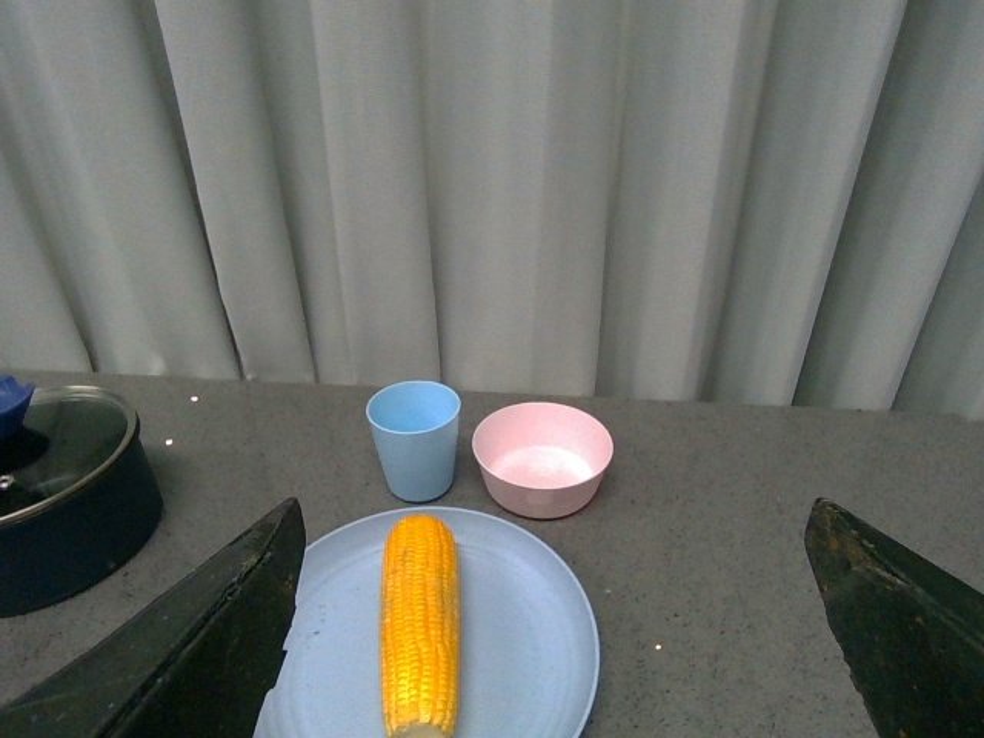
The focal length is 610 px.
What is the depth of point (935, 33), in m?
0.490
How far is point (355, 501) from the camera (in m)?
0.532
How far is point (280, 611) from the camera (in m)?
0.089
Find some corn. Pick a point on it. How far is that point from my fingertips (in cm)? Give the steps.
Where the fingertips would meet: pixel (540, 514), depth ≈ 10.0 cm
Corn: pixel (418, 620), depth ≈ 36.8 cm
Forward = object depth - fingertip depth = 36.8 - 10.0 = 26.8 cm
Right of the fingertips ≈ -5.2 cm
Down from the fingertips ≈ 12.5 cm
Total distance = sqrt(forward^2 + right^2 + down^2) = sqrt(26.8^2 + (-5.2)^2 + 12.5^2) = 30.0 cm
